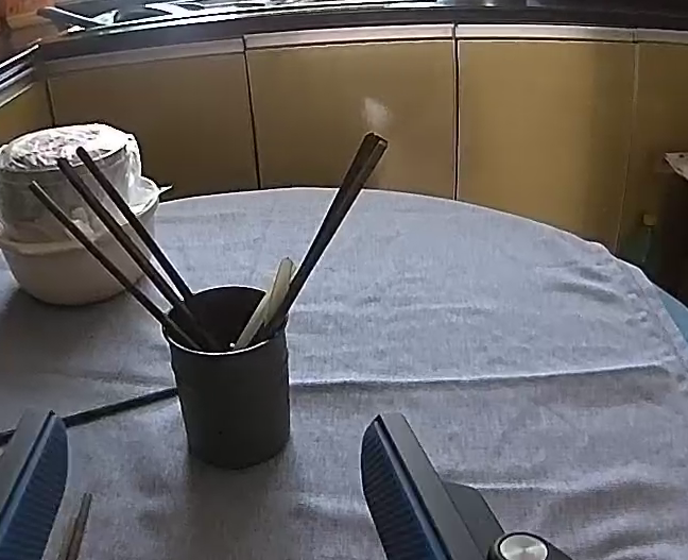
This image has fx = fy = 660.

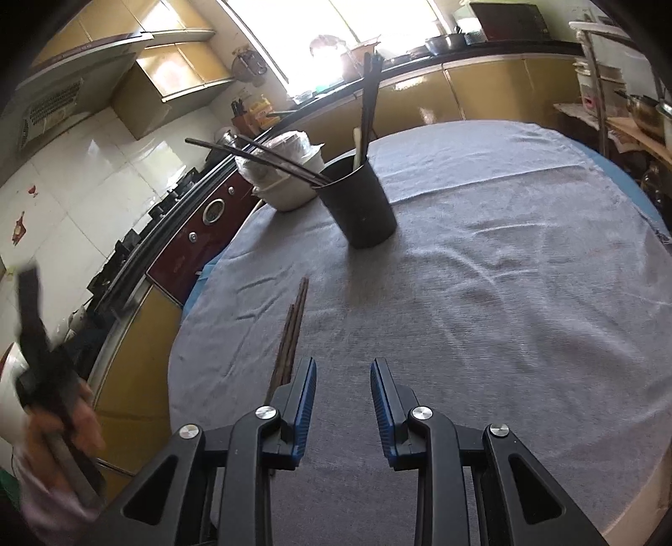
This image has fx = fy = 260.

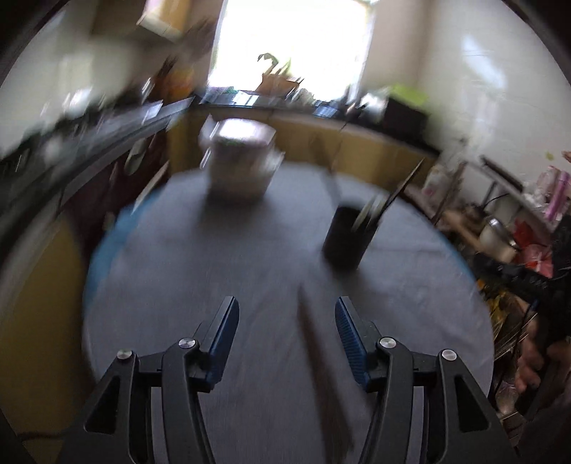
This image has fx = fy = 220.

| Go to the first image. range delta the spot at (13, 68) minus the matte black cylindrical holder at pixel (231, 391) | 653 mm |
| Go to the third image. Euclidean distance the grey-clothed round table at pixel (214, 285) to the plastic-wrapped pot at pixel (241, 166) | 252 mm |
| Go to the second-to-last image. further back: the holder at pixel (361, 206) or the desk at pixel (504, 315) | the holder |
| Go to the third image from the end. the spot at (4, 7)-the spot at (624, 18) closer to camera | the spot at (624, 18) |
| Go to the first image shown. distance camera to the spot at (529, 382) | 513 mm |
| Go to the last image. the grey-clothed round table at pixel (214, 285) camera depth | 314 mm |
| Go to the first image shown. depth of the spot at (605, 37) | 1256 mm |
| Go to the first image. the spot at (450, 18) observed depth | 1229 mm |
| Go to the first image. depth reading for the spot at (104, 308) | 616 mm |
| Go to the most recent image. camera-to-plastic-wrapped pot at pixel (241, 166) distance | 428 mm |
